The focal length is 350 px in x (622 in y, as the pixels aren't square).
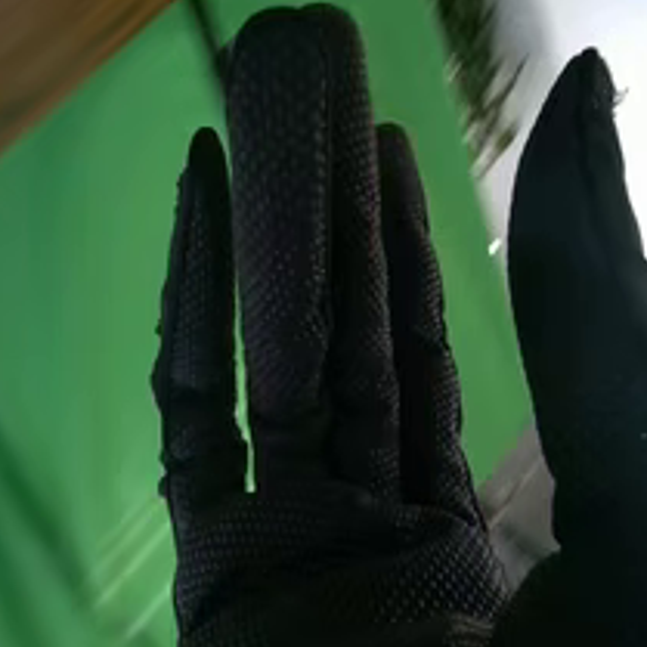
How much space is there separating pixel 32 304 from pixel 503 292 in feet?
5.14

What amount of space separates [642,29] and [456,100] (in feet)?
6.16

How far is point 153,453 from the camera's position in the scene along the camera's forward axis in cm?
115.1

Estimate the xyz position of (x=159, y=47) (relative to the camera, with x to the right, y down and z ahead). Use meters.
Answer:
(-0.524, -0.495, 1.106)

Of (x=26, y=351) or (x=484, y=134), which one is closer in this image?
(x=26, y=351)

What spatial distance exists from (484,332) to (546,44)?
189.0cm

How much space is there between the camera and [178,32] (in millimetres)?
1116

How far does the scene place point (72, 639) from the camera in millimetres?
1090

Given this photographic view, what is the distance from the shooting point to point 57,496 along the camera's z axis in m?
1.09

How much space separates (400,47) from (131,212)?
945 mm

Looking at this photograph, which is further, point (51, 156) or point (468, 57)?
point (468, 57)

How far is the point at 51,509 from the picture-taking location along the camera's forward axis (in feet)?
3.56

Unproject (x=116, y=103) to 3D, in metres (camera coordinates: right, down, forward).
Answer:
(-0.655, -0.390, 1.093)

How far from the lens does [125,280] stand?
1119 millimetres

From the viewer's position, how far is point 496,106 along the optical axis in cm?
271.3

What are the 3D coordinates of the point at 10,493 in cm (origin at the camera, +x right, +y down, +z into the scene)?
(-95.8, 29.4, 106.0)

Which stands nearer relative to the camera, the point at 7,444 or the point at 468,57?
the point at 7,444

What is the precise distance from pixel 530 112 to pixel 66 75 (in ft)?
10.02

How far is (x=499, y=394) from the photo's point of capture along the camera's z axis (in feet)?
4.21

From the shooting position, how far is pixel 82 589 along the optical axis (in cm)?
109.9

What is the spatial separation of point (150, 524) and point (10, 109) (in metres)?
1.02
